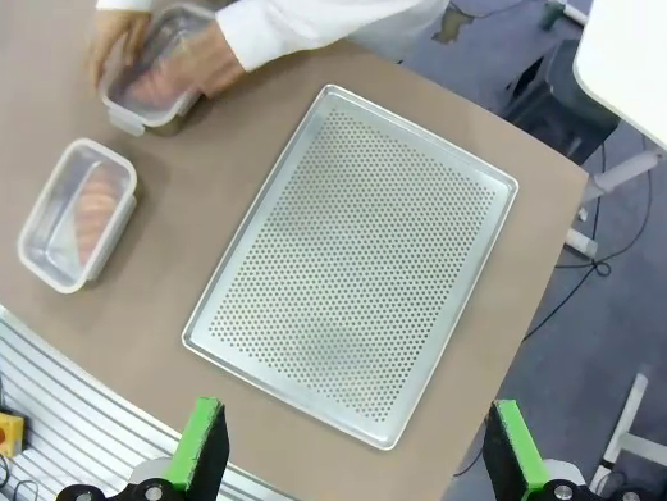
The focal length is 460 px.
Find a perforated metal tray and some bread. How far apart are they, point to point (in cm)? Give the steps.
Perforated metal tray: pixel (330, 304), depth ≈ 59.1 cm
Bread: pixel (97, 200), depth ≈ 54.7 cm
Gap across the image ≈ 34.2 cm
Depth gap = 59.1 − 54.7 = 4.4 cm
Distance = √(gap across the image² + depth gap²) = √(34.2² + 4.4²) = 34.5 cm
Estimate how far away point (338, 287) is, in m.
0.59
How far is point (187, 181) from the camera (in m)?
0.60
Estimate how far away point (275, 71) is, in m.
0.62
